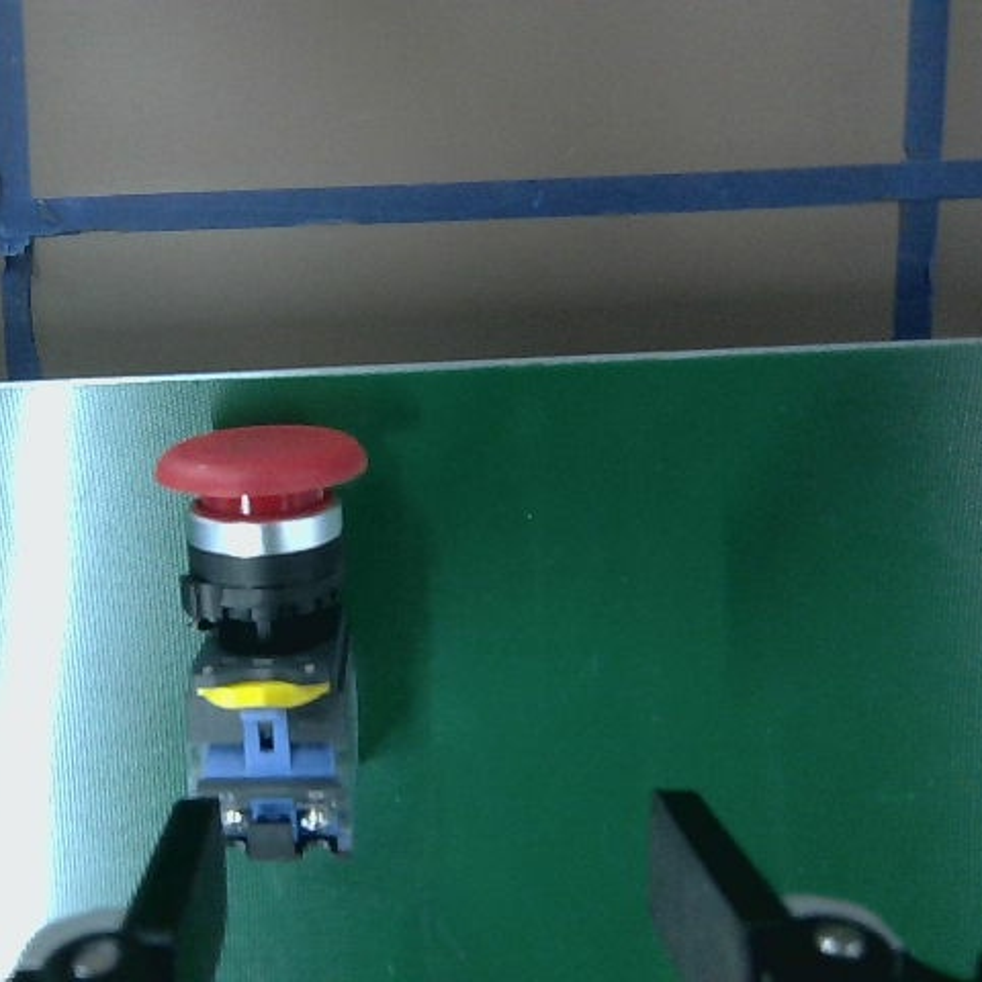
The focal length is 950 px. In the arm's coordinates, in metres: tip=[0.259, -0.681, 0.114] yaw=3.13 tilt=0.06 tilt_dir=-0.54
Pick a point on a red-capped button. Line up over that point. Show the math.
Red-capped button: at (260, 471)
Going straight down, the gripper lands at: (429, 738)
Error right in the image ≈ -0.030 m
Error up in the image ≈ 0.060 m
Image right, in the arm's axes = (cos(yaw), sin(yaw)) = (cos(3.13), sin(3.13)) = (-1.000, 0.012)
Image up, in the arm's axes = (-sin(yaw), cos(yaw)) = (-0.012, -1.000)
Move = error right × image right + error up × image up = -0.030 × (-1.000, 0.012) + 0.060 × (-0.012, -1.000) = (0.029, -0.060) m
Goal = tip + move = (0.259, -0.681) + (0.029, -0.060) = (0.288, -0.741) m
Length of the move = √(0.029² + (-0.060)²) = 0.067 m
Already lined up (within 0.02 m)? 0.067 ≥ 0.02, so no
